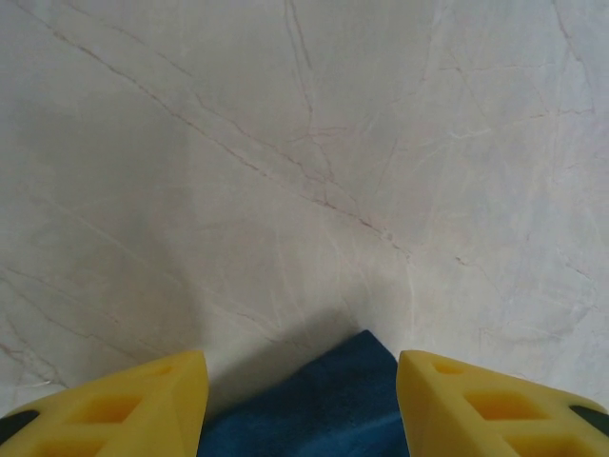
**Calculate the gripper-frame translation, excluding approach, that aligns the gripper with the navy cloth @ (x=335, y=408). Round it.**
1 centimeter right, then 2 centimeters down

